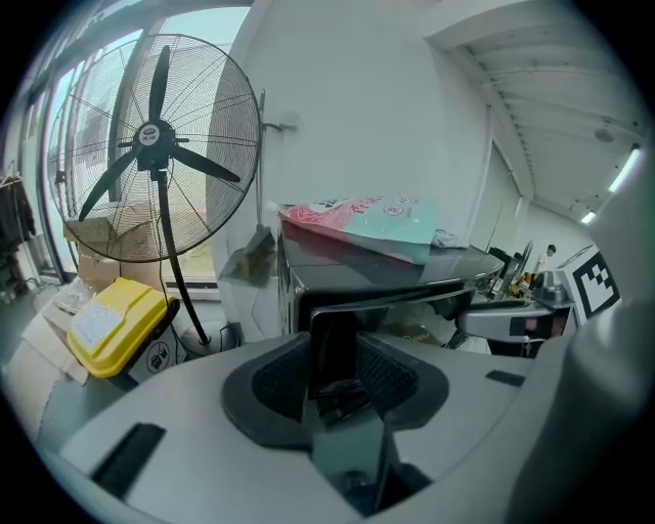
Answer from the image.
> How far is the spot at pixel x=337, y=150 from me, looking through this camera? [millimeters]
698
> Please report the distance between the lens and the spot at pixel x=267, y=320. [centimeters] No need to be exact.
79
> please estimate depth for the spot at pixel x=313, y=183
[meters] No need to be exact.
0.74
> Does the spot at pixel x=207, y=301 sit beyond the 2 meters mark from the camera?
no
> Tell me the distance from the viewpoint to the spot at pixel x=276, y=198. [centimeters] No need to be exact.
71
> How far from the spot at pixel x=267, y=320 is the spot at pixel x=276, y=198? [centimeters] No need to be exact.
65
